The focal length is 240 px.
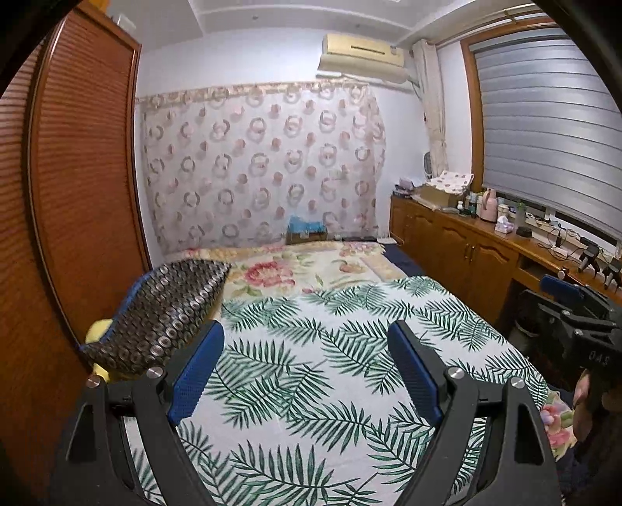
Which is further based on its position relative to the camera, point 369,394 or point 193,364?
point 369,394

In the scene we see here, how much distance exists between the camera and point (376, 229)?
2346mm

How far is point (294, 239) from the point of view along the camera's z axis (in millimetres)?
2038

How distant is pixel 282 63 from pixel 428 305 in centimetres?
226.8

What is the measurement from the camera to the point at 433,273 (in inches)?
69.22

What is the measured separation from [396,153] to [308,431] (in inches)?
96.14

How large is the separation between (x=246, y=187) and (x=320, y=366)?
193.3 centimetres

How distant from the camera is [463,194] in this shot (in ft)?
5.188

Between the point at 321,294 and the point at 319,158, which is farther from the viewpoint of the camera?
the point at 319,158

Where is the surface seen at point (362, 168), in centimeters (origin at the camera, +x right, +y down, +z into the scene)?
(54.4, -87.9, 211.3)

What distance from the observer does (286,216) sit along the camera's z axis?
2185mm

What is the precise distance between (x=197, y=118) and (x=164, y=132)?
1.095 feet

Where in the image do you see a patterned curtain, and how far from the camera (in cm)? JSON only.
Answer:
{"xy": [264, 167], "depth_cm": 198.8}

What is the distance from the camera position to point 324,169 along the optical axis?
6.805 ft

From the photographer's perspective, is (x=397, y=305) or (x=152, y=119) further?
(x=152, y=119)

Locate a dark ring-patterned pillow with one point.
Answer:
(163, 315)

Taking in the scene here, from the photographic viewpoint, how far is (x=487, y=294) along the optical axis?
1.196m

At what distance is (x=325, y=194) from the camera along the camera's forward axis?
216.2 centimetres

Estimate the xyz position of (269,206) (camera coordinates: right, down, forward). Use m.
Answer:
(-0.324, -0.496, 2.124)
